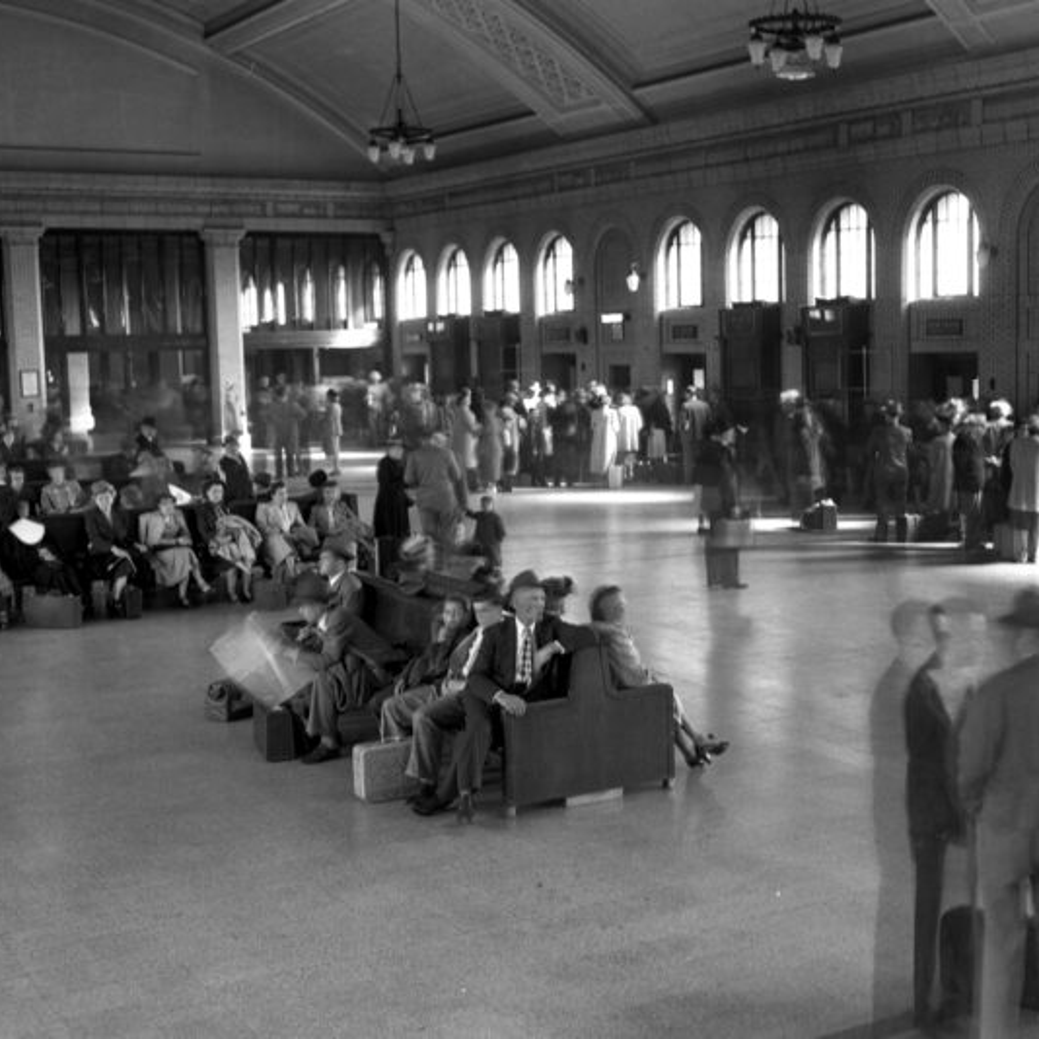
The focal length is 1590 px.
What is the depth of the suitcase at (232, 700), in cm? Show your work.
Endpoints: (205, 704), (253, 704)
Physical span ≈ 30.3 cm
Span in pixels = 253 − 205 = 48 px
Distance from the camera = focal length × physical span / span in pixels = 1590 × 30.3 / 48 = 1003.7 cm
